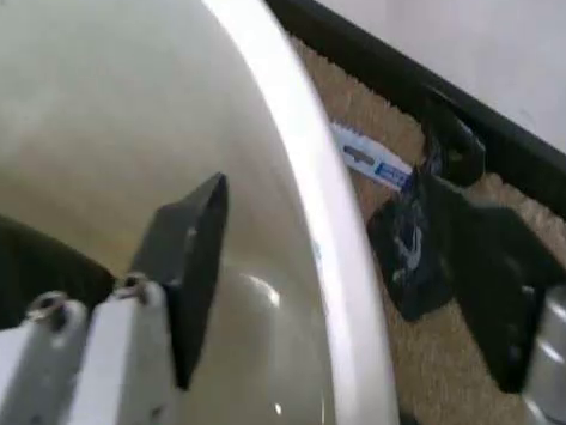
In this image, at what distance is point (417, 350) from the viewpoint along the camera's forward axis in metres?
0.322

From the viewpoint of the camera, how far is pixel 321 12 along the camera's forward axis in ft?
1.153

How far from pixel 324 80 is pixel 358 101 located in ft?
0.128

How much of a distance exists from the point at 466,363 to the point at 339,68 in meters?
0.227

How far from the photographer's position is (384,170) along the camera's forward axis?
0.353 metres

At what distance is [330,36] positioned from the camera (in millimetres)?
357

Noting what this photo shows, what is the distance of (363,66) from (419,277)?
148 millimetres

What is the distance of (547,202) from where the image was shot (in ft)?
1.016

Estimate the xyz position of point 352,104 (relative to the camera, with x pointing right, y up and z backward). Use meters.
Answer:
(0.066, 0.078, -0.373)

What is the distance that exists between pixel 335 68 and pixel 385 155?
8.5cm

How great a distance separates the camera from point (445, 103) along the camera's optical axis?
0.315m

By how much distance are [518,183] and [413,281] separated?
105 mm

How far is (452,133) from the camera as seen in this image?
1.039 ft

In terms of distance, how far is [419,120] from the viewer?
34.8 centimetres

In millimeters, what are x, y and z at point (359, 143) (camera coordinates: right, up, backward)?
(70, 48, -361)

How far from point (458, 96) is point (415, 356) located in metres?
0.160

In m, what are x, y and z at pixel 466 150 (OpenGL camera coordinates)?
(0.148, 0.038, -0.315)

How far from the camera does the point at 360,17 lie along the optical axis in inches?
12.91
